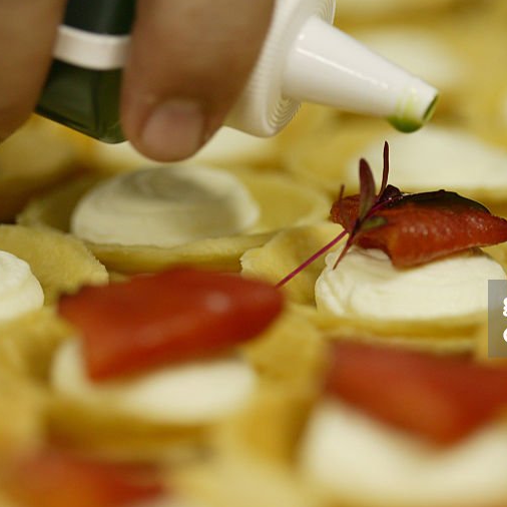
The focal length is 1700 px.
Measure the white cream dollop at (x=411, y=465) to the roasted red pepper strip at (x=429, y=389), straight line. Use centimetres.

1.0 centimetres

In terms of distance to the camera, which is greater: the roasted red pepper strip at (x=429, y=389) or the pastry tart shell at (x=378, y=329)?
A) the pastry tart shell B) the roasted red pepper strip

A

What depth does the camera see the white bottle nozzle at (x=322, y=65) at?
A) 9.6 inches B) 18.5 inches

A

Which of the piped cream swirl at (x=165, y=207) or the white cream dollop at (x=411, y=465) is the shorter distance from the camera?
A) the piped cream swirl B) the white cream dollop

B

